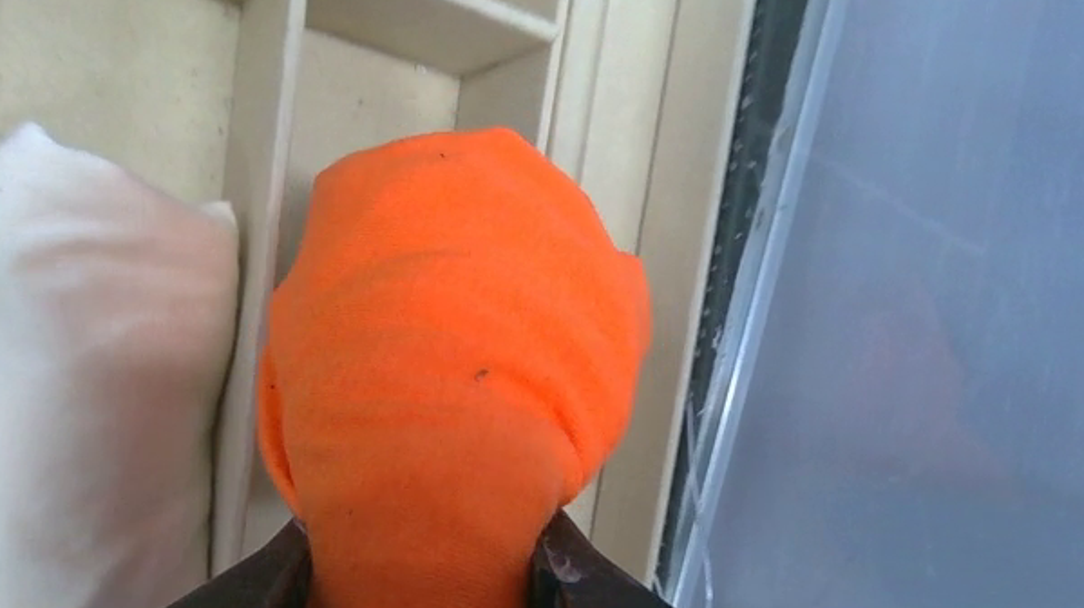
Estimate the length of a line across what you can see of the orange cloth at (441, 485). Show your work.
True span ≈ 5.0 cm
Edge pixels: (260, 442), (554, 512)
Span in the image = √((554 − 260)² + (512 − 442)²) = 302 px
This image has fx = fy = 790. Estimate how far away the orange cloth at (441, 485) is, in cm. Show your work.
Depth = focal length × true span / span in the image = 790 × 5.0 / 302 = 13.1 cm
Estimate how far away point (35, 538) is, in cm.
13.8
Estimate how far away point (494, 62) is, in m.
0.206
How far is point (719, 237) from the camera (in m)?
0.273
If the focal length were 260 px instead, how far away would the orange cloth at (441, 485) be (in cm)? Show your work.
Depth = focal length × true span / span in the image = 260 × 5.0 / 302 = 4.3 cm
